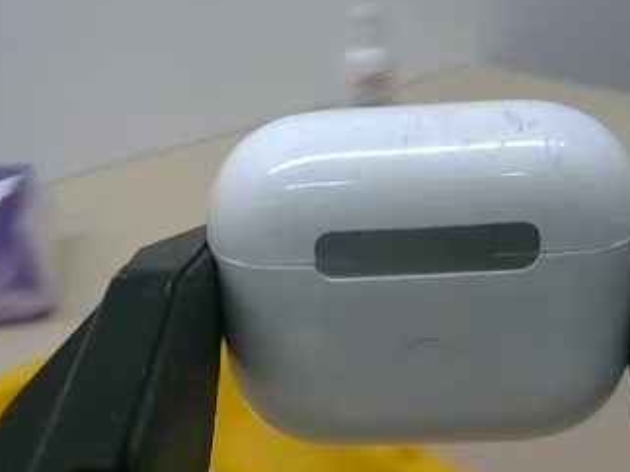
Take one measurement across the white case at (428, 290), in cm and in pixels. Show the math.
Actual size ≈ 4.1 cm
Opposite edges: (420, 104), (435, 441)
Size in the image = √((435 - 420)² + (441 - 104)²) = 337 px
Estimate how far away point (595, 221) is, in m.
0.083
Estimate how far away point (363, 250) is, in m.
0.084
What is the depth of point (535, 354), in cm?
8.8
